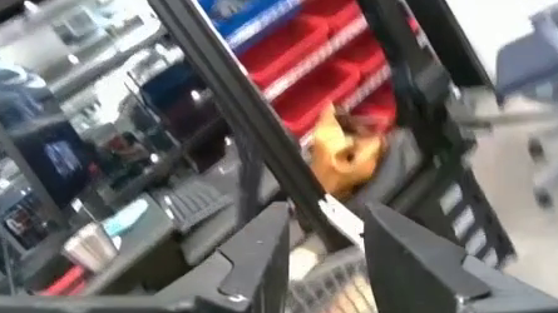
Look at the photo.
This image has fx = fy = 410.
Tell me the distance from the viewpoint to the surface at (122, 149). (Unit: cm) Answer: Its depth is about 350.4 cm.
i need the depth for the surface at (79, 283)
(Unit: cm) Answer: About 77.8 cm.
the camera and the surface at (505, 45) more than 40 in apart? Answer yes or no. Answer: Yes.
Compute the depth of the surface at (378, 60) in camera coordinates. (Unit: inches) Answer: Estimated at 92.6 in.
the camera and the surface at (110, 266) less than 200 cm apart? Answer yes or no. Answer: Yes.
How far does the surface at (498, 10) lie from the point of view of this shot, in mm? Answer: Maybe 2236 mm.
